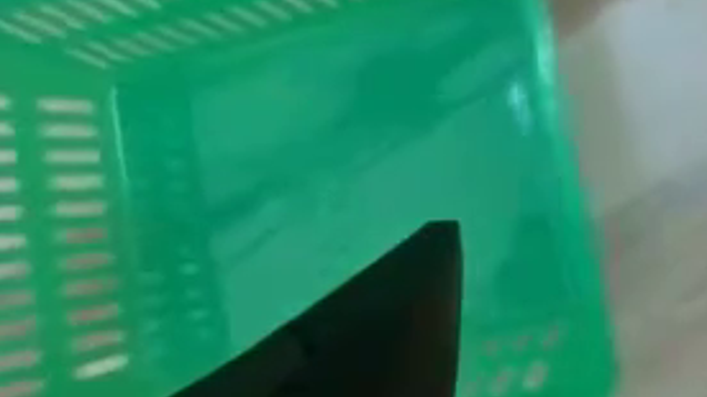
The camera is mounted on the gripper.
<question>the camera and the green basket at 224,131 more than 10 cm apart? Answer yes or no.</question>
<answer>yes</answer>
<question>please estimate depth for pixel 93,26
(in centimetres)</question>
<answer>Around 21.9 cm.</answer>
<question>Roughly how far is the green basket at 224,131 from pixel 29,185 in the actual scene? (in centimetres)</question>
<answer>Best guess: 5.0 cm.</answer>
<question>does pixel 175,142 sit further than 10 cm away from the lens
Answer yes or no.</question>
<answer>yes</answer>
